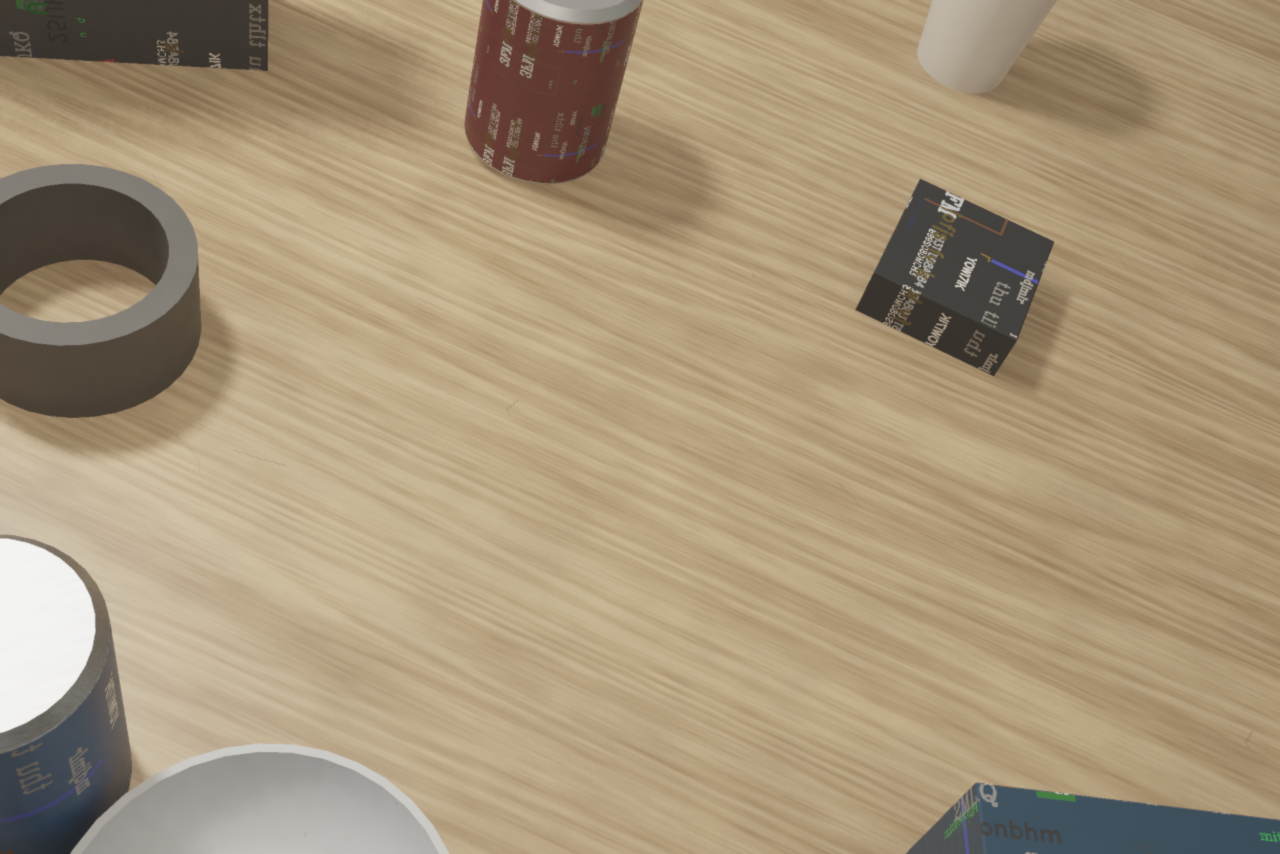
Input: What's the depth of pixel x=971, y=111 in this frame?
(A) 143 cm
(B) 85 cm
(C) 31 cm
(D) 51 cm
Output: B
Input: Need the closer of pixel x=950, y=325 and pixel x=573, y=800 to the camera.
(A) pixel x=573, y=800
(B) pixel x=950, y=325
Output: A
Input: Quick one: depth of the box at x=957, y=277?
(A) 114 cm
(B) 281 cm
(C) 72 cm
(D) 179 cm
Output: C
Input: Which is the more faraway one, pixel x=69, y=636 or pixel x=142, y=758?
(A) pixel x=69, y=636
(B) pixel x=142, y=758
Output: B
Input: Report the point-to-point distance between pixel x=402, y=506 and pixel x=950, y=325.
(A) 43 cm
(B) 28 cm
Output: B
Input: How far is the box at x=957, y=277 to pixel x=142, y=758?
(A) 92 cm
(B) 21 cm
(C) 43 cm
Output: C
